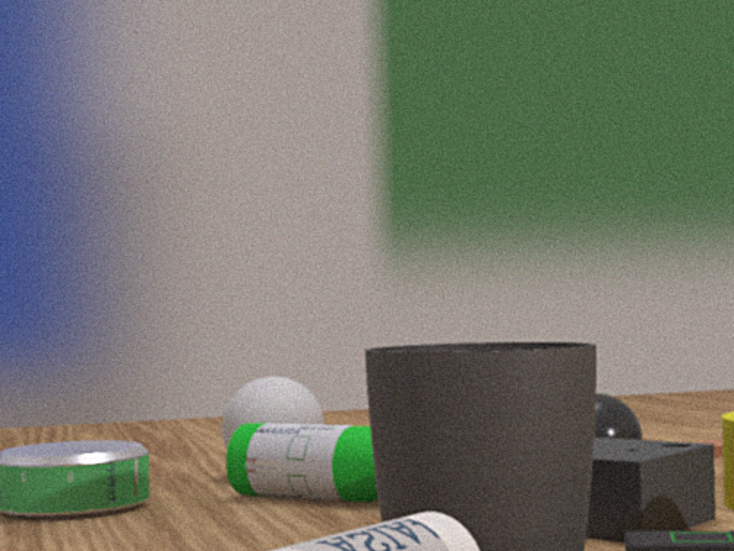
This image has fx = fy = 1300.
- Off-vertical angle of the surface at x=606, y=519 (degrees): 0
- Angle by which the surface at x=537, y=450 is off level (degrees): 85
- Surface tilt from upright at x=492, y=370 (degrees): 1
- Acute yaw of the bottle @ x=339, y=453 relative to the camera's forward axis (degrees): 59
